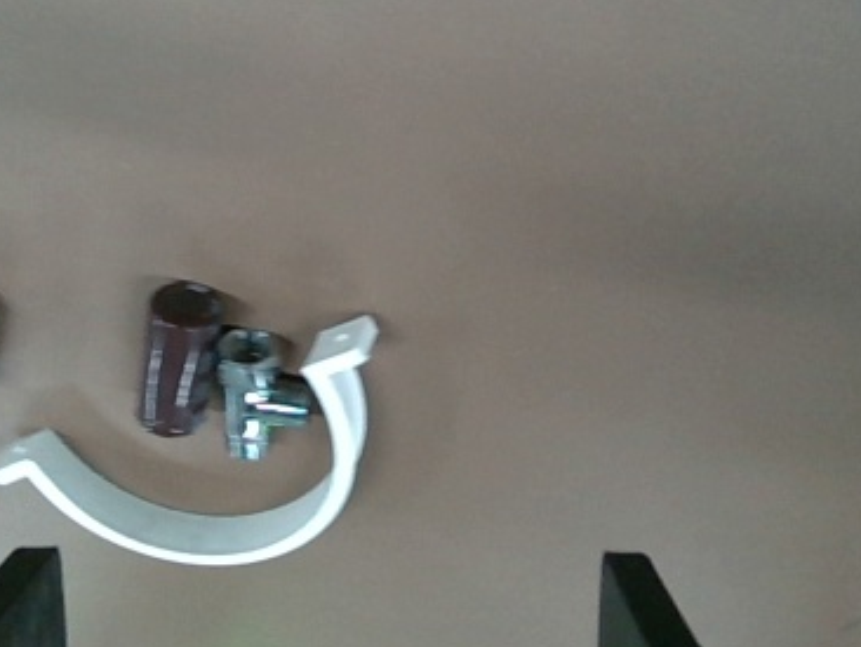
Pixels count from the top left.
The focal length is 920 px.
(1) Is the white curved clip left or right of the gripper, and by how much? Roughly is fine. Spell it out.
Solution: Four inches to the left
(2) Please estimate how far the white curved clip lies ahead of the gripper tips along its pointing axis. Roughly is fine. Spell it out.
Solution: Ten inches
